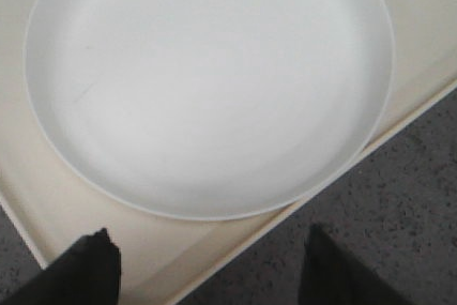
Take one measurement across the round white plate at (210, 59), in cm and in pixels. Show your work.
Real span: about 18.1 cm
Edges: (26, 70), (391, 70)
Span in the image = 391 - 26 = 365 px
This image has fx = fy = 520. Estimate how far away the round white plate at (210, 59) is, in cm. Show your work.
Distance from the camera = focal length * real span / span in the image = 520 * 18.1 / 365 = 25.8 cm
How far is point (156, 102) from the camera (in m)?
0.272
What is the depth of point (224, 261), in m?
0.237
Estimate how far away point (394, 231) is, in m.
0.248
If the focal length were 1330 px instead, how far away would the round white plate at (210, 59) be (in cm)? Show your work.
Distance from the camera = focal length * real span / span in the image = 1330 * 18.1 / 365 = 66.0 cm
